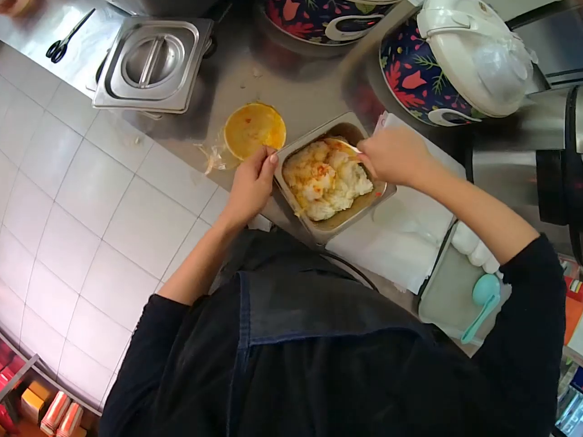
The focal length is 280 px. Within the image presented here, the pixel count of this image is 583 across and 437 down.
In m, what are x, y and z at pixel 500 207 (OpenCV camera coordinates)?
(0.258, -0.019, 0.273)

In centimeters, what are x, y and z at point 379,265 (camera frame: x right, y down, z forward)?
(18.2, 9.5, 54.8)

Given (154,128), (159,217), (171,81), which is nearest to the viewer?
(171,81)

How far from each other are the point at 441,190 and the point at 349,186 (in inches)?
7.47

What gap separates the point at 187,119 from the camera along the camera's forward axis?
20.62 inches

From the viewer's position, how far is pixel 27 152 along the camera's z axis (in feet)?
4.34

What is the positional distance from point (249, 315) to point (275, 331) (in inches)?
1.20

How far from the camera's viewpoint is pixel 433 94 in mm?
403

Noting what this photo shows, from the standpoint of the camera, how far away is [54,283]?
3.986 ft

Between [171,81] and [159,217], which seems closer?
[171,81]

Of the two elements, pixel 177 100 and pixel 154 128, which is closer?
pixel 177 100

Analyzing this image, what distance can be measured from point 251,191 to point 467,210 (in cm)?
28.4

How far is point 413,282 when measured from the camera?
1.858ft

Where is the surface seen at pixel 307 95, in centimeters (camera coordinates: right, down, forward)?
(4.4, -31.7, 66.5)

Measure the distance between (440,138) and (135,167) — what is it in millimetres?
1314

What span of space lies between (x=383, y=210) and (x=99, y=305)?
1.57m

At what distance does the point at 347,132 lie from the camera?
45.9 cm

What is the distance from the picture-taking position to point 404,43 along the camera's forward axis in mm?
392

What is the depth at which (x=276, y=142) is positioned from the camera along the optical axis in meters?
0.47

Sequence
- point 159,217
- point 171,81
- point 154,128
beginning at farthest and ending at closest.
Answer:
point 159,217
point 154,128
point 171,81

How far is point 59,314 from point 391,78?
80.13 inches

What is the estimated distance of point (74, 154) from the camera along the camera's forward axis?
115.5 cm

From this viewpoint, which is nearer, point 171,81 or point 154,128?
point 171,81
